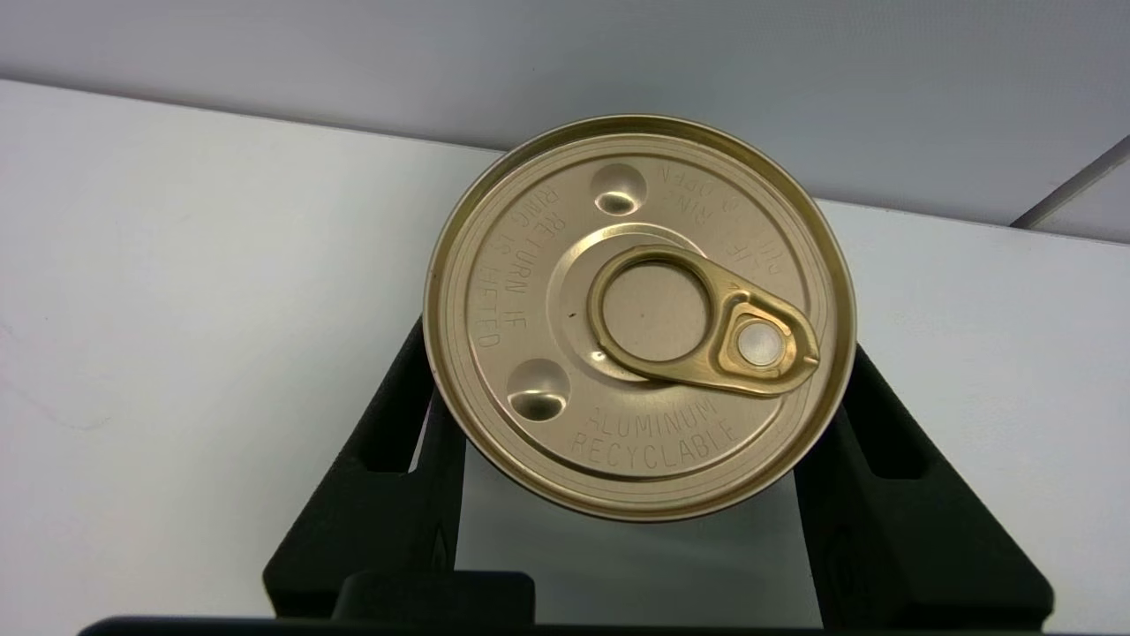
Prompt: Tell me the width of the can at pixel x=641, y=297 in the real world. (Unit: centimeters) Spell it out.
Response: Seven centimetres

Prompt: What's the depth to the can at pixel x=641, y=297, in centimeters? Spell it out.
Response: Nine centimetres

